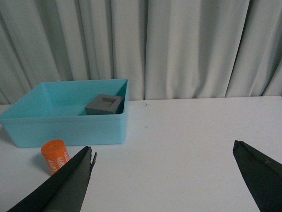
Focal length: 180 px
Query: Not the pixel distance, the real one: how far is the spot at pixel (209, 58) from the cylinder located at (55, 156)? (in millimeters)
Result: 554 millimeters
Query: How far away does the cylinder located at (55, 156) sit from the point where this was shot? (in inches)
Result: 13.9 inches
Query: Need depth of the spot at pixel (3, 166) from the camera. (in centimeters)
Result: 42.6 centimeters
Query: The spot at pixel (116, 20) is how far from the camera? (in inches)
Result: 20.6 inches
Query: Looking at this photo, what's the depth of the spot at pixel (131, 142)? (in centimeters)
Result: 49.3 centimeters
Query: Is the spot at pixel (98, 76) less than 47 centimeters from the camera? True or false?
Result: false
